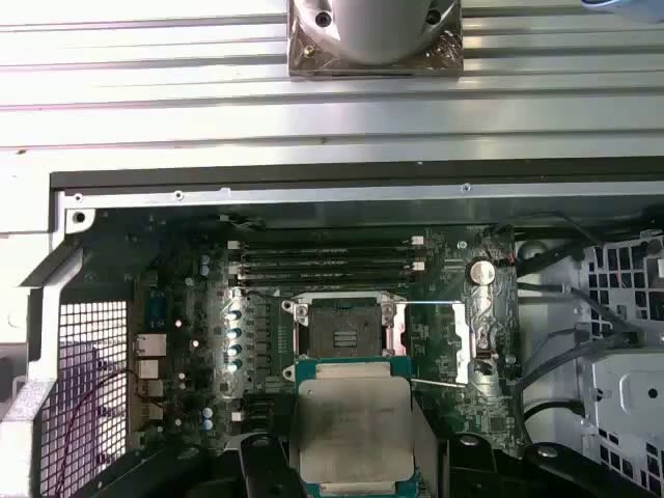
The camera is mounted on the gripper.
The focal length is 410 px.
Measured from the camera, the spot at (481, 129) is 371 mm away.
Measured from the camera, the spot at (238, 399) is 328 mm away.
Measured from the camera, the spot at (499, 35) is 380 mm away.
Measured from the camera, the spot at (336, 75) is 377 mm away.
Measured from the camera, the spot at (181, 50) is 384 mm away.
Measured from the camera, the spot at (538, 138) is 368 mm away.
